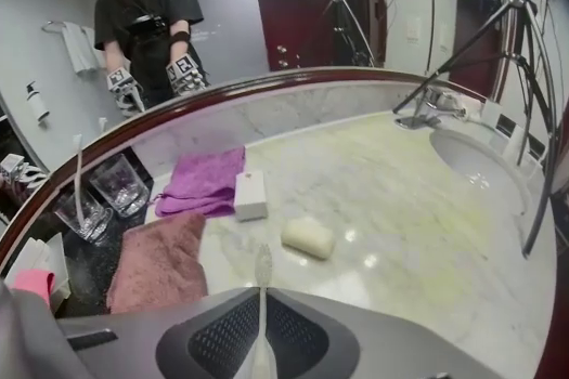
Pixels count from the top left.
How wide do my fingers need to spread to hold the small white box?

3.9 cm

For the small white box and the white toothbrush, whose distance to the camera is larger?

the small white box

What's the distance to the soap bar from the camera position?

16.3 cm

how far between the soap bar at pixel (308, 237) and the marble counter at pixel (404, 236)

12.2 cm

